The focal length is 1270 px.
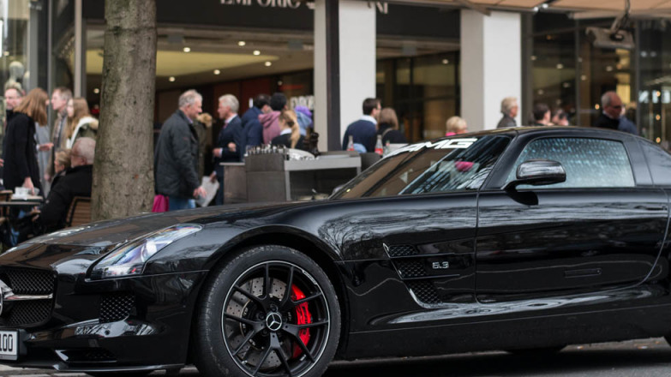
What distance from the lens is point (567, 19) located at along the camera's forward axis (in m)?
24.4

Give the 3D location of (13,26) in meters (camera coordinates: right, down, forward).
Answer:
(-4.88, -2.46, 19.30)

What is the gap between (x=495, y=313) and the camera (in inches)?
277

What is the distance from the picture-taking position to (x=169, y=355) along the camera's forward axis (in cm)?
623

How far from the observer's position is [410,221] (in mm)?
6853

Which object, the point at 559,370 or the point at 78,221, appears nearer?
the point at 559,370

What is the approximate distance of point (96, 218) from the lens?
9283 millimetres

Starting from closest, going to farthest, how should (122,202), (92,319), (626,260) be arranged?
(92,319)
(626,260)
(122,202)

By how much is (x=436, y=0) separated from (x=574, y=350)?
6223mm

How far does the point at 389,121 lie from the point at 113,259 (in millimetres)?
8361

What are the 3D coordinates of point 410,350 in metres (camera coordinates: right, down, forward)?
(0.40, 0.87, 6.86)

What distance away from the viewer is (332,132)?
38.0ft

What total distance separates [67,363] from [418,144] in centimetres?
295

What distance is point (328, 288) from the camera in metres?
6.56

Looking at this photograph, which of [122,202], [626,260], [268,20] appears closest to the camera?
[626,260]

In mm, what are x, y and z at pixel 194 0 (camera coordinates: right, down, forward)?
(-2461, -3295, 22249)

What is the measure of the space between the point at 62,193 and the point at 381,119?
4.46m

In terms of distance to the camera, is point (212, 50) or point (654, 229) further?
point (212, 50)

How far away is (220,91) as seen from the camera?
30769mm

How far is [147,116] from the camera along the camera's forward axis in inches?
369

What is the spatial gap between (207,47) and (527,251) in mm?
17962

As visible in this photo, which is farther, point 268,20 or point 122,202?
point 268,20

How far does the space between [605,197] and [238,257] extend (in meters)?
2.45
